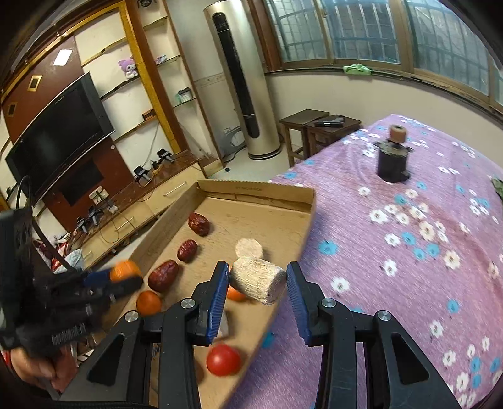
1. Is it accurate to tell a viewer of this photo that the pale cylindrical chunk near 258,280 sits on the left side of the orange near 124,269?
No.
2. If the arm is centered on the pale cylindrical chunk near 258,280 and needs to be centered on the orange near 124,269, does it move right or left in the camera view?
Left.
